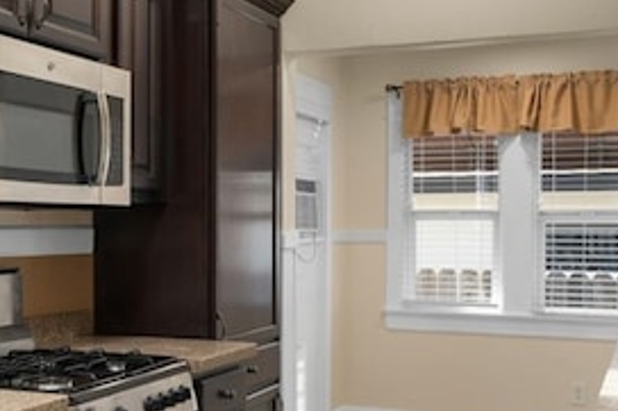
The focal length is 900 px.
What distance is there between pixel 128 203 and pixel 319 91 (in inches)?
100

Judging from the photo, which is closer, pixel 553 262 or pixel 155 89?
pixel 155 89

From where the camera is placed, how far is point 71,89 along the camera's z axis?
2.59 metres

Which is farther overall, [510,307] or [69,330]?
[510,307]

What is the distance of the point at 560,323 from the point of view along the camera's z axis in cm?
526

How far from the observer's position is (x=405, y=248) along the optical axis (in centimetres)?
566

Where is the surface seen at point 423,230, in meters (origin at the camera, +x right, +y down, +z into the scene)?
(0.71, 0.16, 5.65)

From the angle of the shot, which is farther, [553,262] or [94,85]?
[553,262]

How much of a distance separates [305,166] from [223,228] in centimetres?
207

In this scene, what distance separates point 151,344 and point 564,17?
6.19ft

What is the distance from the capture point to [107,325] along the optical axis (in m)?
3.29

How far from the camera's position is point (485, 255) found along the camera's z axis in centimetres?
552

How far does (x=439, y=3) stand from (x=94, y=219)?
154 centimetres

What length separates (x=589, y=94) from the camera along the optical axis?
16.9 ft

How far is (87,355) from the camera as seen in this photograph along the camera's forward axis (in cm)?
270

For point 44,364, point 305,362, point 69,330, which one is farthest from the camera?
point 305,362

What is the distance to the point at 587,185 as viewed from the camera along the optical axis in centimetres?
532

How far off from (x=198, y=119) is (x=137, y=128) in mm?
238

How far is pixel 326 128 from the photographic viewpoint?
5.44 meters

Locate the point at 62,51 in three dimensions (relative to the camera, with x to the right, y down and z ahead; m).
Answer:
(-0.73, -0.46, 2.65)

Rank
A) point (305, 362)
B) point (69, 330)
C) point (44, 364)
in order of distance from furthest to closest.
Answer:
1. point (305, 362)
2. point (69, 330)
3. point (44, 364)

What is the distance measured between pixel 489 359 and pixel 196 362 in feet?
10.1

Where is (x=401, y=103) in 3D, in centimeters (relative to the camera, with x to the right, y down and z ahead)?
(56, -63, 561)
